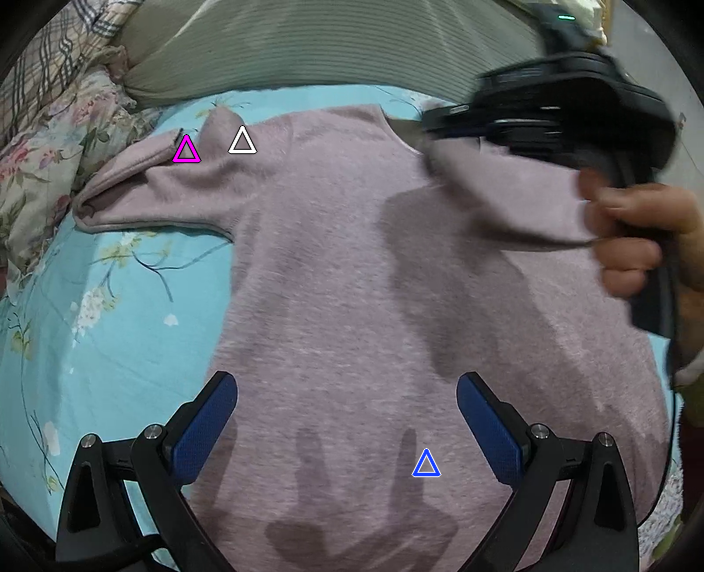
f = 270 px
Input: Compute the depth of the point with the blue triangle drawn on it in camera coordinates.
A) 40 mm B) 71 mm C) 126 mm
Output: C) 126 mm
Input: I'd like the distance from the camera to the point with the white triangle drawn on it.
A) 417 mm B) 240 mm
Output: B) 240 mm
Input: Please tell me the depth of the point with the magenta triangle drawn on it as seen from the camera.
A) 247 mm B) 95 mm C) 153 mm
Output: A) 247 mm
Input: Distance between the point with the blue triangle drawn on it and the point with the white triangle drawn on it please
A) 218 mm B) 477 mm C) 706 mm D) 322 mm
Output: D) 322 mm
